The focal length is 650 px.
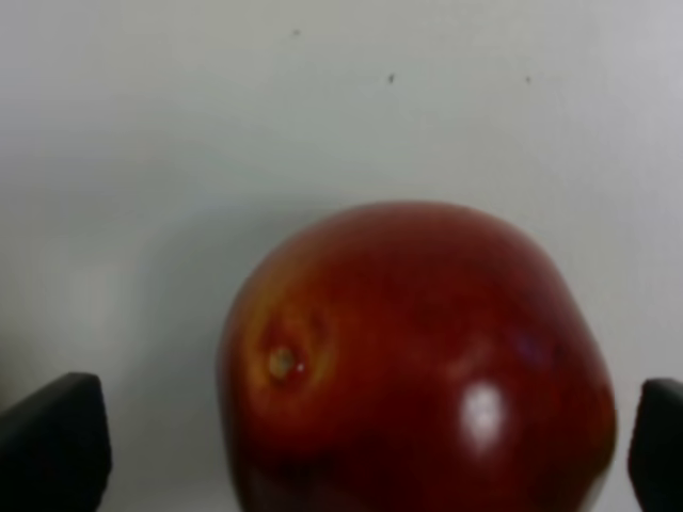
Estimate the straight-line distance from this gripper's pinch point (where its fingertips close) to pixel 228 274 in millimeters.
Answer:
55

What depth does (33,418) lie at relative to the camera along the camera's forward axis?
101 mm

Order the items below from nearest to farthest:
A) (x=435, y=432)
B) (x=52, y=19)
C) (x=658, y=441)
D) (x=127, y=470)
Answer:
(x=435, y=432) → (x=658, y=441) → (x=52, y=19) → (x=127, y=470)

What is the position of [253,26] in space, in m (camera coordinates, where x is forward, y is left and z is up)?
(0.147, 0.021, 0.053)

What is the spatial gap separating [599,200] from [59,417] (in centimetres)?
12.9

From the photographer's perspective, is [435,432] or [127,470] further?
[127,470]

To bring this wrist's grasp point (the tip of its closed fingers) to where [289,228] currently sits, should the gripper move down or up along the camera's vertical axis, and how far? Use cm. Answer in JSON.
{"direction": "up", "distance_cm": 3.8}

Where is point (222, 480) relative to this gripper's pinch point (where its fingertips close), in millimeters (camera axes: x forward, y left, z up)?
(47, 36, -28)

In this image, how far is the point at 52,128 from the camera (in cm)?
14.9

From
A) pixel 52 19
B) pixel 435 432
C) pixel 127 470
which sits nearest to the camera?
pixel 435 432

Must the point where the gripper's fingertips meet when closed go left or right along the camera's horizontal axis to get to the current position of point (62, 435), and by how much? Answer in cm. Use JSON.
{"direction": "left", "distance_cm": 4.9}

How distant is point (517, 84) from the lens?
156mm

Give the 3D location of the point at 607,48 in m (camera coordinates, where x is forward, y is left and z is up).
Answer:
(0.155, -0.062, 0.050)

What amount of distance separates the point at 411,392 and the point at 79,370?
106 millimetres

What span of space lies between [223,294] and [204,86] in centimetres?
5.0

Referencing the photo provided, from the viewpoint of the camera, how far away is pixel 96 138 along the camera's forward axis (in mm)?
150

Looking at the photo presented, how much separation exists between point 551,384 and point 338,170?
0.261 feet

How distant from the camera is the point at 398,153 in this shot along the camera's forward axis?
0.515ft

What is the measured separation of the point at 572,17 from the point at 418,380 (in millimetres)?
106

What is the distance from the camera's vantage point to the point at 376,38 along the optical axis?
14.9 centimetres

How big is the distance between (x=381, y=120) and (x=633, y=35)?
0.206 ft

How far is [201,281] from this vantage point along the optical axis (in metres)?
0.158

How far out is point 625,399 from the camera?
0.552ft

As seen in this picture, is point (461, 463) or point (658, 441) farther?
point (658, 441)

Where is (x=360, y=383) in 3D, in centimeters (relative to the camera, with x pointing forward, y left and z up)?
(9.2, -0.2, -1.8)

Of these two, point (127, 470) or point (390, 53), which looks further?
point (127, 470)

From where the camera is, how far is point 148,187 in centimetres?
15.2
